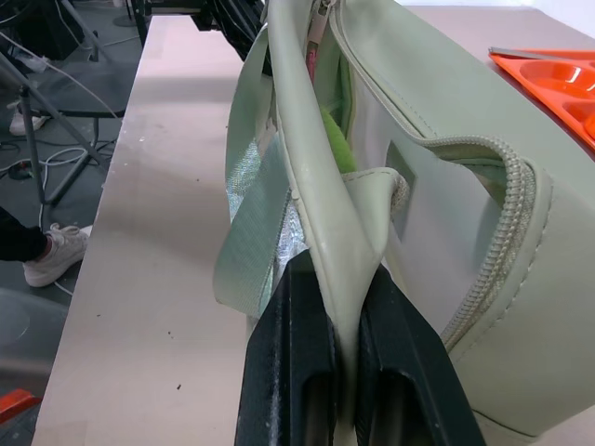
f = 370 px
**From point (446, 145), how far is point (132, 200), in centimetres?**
26.9 cm

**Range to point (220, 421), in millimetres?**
184 mm

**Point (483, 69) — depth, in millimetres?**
121 mm

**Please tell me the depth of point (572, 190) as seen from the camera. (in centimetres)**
6.9 cm

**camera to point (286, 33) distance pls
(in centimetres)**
11.0 cm

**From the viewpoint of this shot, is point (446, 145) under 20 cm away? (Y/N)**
Y

